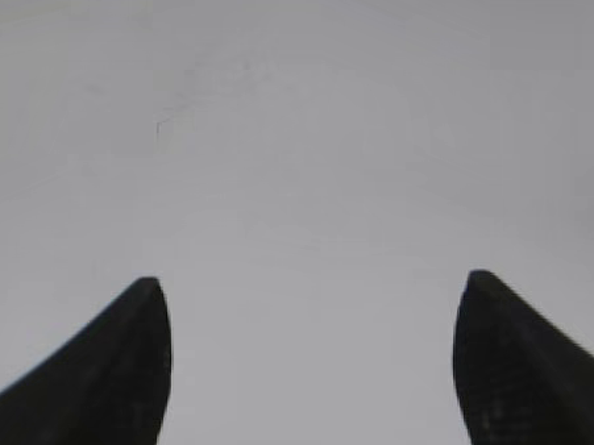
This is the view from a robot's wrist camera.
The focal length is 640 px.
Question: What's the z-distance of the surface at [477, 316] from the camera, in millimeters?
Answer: 108 mm

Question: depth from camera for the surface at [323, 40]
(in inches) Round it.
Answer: 19 in

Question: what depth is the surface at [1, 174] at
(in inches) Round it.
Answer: 16 in

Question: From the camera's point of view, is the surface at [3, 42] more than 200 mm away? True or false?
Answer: True

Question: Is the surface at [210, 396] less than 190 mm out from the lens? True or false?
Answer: False

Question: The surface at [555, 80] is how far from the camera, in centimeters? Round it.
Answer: 48 cm

